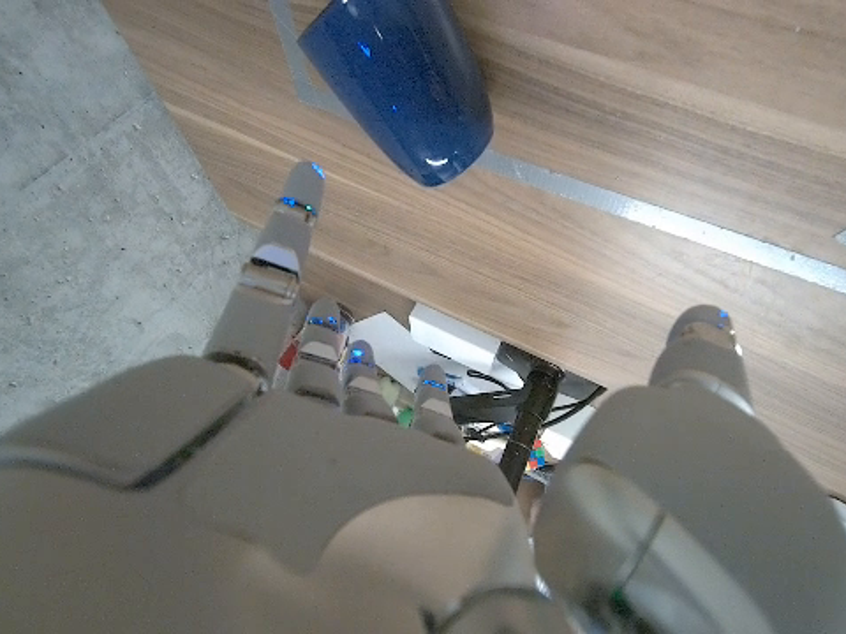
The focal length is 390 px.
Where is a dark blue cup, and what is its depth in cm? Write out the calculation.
Location: (386, 50)
Endpoints: (355, 117), (462, 37)
Size in pixels = √((462 − 355)² + (117 − 37)²) = 134 px
Physical size ≈ 7.4 cm
Distance = focal length × physical size ÷ size in pixels = 390 × 7.4 ÷ 134 = 21.5 cm
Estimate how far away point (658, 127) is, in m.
0.24
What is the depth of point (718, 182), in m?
0.25
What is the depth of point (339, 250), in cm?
53.7
